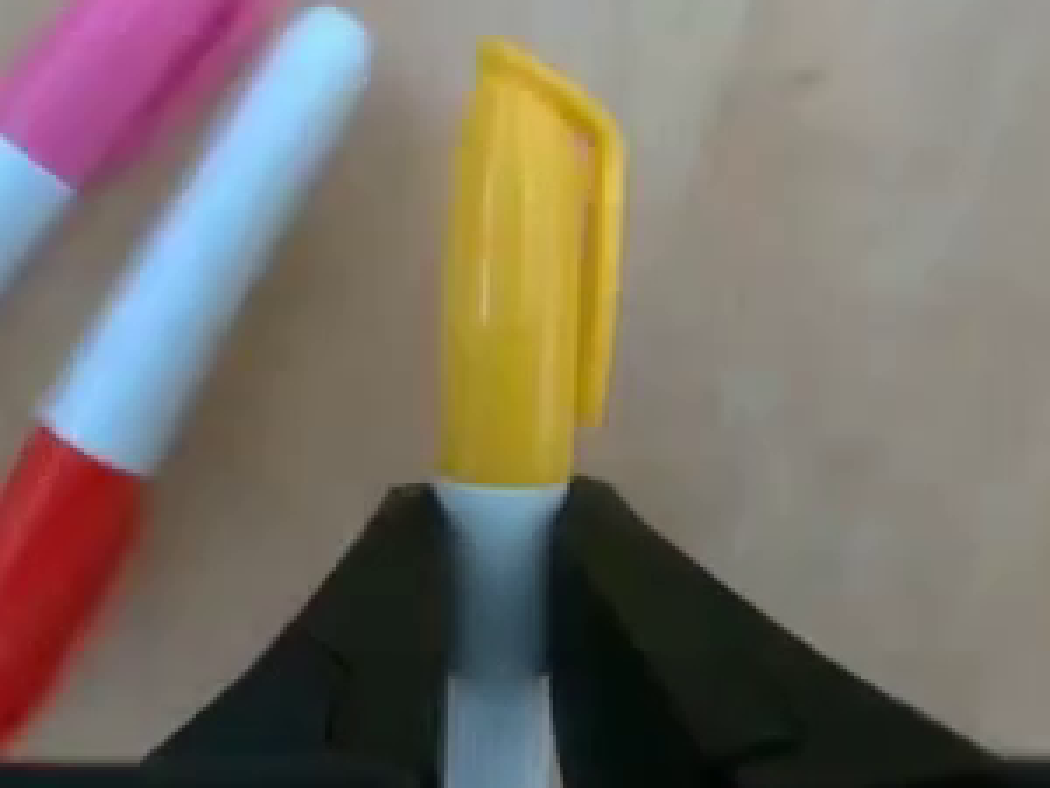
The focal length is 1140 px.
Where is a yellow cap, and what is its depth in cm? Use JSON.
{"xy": [530, 260], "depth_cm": 9.1}
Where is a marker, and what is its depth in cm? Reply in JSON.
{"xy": [159, 29], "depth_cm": 11.5}
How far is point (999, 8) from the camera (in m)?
0.130
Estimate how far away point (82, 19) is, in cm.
11.4
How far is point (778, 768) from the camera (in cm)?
5.7
